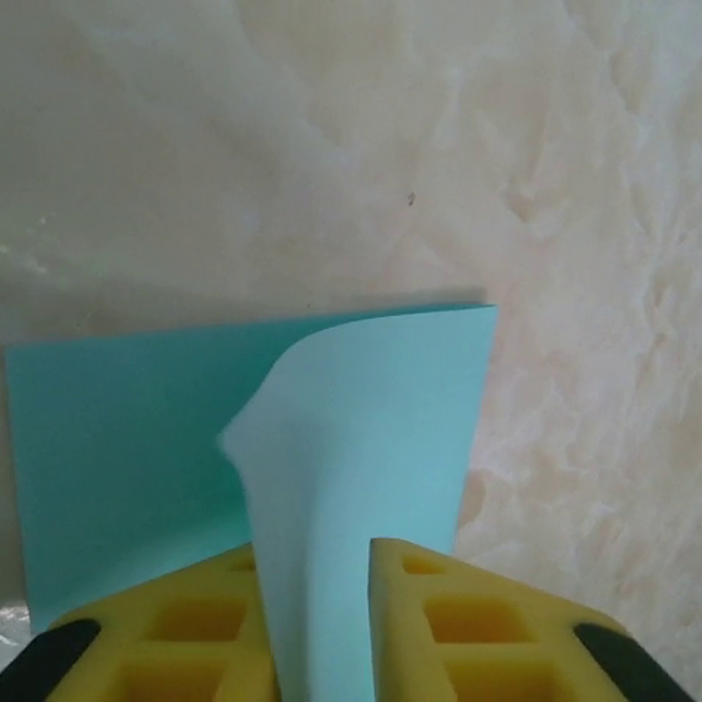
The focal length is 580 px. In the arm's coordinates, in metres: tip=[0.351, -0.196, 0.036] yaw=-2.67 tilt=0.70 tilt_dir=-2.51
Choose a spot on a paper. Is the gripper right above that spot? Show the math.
Paper: at (348, 446)
Going straight down, the gripper lands at: (271, 511)
Offset right in the picture ≈ 0.018 m
Offset up in the picture ≈ 0.007 m
Picture right, in the arm's axes = (cos(yaw), sin(yaw)) = (cos(-2.67), sin(-2.67)) = (-0.891, -0.454)
Picture up, in the arm's axes = (-sin(yaw), cos(yaw)) = (0.454, -0.891)
Move = offset right × picture right + offset up × picture up = 0.018 × (-0.891, -0.454) + 0.007 × (0.454, -0.891) = (-0.013, -0.014) m
New position = tip + move = (0.351, -0.196) + (-0.013, -0.014) = (0.338, -0.210) m
Distance to move = √((-0.013)² + (-0.014)²) = 0.019 m
Lined up (within 0.02 m)? 0.019 < 0.02, so yes
